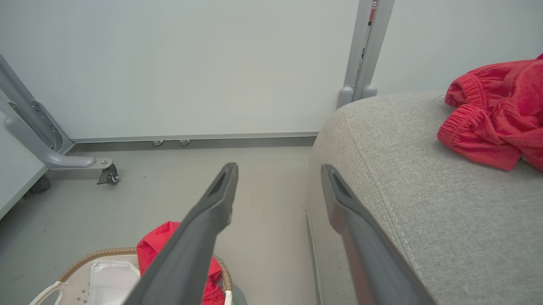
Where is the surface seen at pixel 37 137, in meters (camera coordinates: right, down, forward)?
(-0.682, -0.043, 0.578)

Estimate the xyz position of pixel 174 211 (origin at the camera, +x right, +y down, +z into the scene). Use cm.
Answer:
(-26.8, 16.6, 58.4)

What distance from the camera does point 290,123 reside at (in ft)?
2.23

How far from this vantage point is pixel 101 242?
52.3 cm

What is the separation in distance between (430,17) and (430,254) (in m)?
0.57

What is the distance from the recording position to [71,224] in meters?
0.56

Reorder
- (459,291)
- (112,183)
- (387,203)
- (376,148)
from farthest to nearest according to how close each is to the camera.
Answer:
(112,183)
(376,148)
(387,203)
(459,291)

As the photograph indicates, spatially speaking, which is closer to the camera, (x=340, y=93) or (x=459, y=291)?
(x=459, y=291)

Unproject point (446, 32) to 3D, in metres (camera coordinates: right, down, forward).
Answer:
(0.435, -0.298, 0.494)

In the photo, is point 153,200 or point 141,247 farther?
point 153,200

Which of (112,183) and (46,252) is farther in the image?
(112,183)

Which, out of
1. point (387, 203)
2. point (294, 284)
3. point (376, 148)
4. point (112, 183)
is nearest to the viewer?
point (387, 203)

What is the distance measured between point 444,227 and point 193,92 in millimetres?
620

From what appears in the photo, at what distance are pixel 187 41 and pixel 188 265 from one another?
0.58 meters

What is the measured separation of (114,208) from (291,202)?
51.3cm

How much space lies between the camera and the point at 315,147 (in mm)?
388

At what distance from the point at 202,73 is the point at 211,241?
57.5 cm

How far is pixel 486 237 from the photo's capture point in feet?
0.50

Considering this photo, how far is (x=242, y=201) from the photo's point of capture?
23.51 inches

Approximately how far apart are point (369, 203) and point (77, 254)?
0.68 meters

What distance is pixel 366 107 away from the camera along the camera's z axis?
320 millimetres

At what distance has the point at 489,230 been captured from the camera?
156 millimetres

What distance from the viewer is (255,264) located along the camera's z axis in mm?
472
